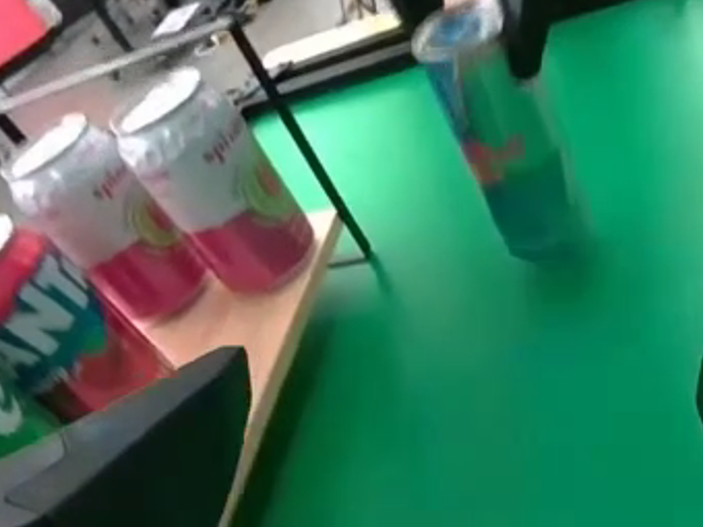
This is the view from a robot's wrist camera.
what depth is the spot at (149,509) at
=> roughly 7.7 cm
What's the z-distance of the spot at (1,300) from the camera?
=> roughly 30.3 cm
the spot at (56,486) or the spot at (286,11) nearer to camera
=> the spot at (56,486)
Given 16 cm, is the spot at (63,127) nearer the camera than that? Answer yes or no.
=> no
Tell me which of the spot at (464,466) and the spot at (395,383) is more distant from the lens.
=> the spot at (395,383)
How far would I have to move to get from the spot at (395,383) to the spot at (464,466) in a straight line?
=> roughly 7.0 cm
